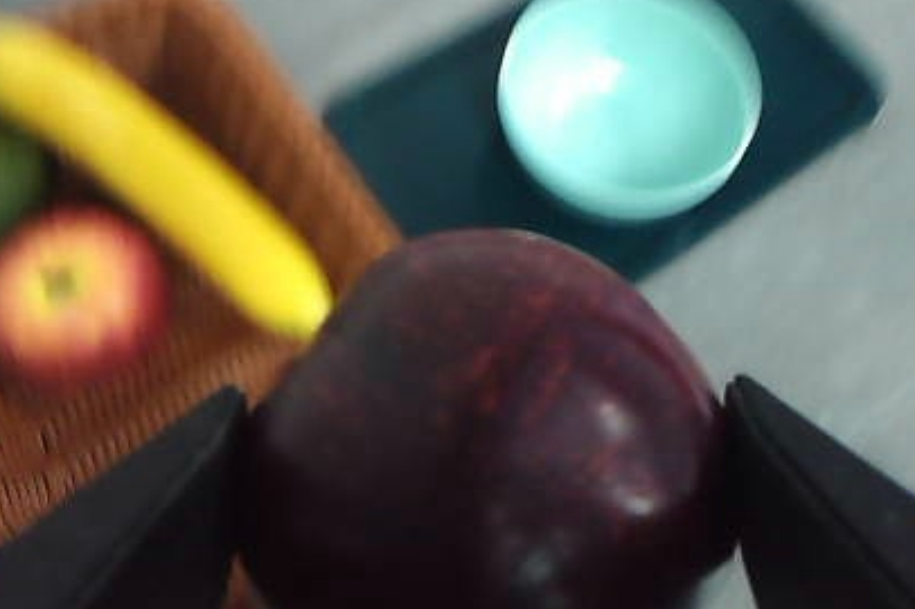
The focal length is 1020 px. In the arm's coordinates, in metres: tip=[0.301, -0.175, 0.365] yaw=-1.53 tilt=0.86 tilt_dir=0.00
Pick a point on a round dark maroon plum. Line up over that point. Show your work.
Round dark maroon plum: at (490, 513)
Where the gripper would land: (498, 412)
Error right in the image ≈ -0.002 m
Error up in the image ≈ -0.015 m
Image right, in the arm's axes = (cos(yaw), sin(yaw)) = (cos(-1.53), sin(-1.53)) = (0.041, -0.999)
Image up, in the arm's axes = (-sin(yaw), cos(yaw)) = (0.999, 0.041)
Move = error right · image right + error up · image up = -0.002 · (0.041, -0.999) + (-0.015) · (0.999, 0.041) = (-0.015, 0.001) m
Target = tip + move = (0.301, -0.175) + (-0.015, 0.001) = (0.286, -0.174) m
Length of the move = √((-0.015)² + 0.001²) = 0.015 m
Already lined up (within 0.02 m)? 0.015 < 0.02, so yes
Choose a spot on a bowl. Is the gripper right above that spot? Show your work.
Bowl: at (632, 91)
Where the gripper would land: (498, 412)
Error right in the image ≈ 0.086 m
Error up in the image ≈ 0.254 m
Image right, in the arm's axes = (cos(yaw), sin(yaw)) = (cos(-1.53), sin(-1.53)) = (0.041, -0.999)
Image up, in the arm's axes = (-sin(yaw), cos(yaw)) = (0.999, 0.041)
Move = error right · image right + error up · image up = 0.086 · (0.041, -0.999) + 0.254 · (0.999, 0.041) = (0.257, -0.075) m
Target = tip + move = (0.301, -0.175) + (0.257, -0.075) = (0.558, -0.250) m
Length of the move = √(0.257² + (-0.075)²) = 0.268 m
Lined up (within 0.02 m)? 0.268 ≥ 0.02, so no
